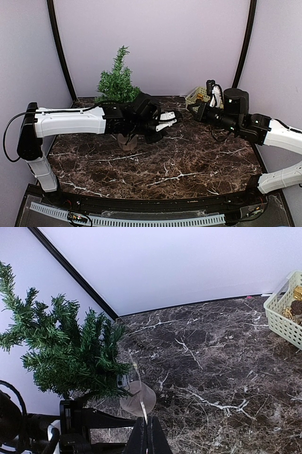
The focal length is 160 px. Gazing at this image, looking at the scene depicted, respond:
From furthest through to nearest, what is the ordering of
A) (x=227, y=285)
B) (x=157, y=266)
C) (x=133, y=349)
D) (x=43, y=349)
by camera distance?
(x=133, y=349) > (x=157, y=266) > (x=227, y=285) > (x=43, y=349)

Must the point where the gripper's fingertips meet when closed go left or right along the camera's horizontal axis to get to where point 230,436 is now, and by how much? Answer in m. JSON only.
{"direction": "right", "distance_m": 0.175}

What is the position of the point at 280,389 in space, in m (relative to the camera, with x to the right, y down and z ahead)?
(0.291, 0.105, 0.257)

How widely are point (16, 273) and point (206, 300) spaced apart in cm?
86.7

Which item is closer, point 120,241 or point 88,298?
point 120,241

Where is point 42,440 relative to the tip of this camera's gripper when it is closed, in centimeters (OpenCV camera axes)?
(-12.5, 6.7, 4.6)

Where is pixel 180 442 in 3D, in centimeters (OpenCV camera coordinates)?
(7.9, 23.5, 31.8)

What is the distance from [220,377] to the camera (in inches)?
14.55

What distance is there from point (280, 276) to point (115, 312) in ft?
2.803

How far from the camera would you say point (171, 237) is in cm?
45.4

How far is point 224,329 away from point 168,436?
0.341 meters

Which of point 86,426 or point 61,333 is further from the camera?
point 61,333

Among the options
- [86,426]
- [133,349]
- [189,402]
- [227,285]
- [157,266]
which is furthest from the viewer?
[133,349]

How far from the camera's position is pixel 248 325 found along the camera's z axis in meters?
0.405

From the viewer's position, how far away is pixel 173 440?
331mm

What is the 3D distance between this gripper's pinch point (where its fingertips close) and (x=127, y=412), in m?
0.407

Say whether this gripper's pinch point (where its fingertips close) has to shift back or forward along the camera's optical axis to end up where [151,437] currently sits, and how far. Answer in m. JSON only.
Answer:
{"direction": "back", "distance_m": 0.026}

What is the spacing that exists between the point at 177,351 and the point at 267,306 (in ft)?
0.996

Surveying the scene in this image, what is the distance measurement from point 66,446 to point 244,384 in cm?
36.6

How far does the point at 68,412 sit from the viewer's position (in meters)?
0.162

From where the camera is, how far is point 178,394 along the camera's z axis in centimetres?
41.1

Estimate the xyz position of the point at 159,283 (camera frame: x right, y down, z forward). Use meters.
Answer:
(0.052, -0.237, 0.647)

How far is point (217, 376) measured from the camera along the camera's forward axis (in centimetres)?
37.6

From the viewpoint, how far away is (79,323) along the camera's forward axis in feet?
2.672

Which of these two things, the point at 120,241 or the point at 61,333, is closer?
the point at 61,333

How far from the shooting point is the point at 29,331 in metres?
0.211

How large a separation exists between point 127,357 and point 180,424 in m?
0.351
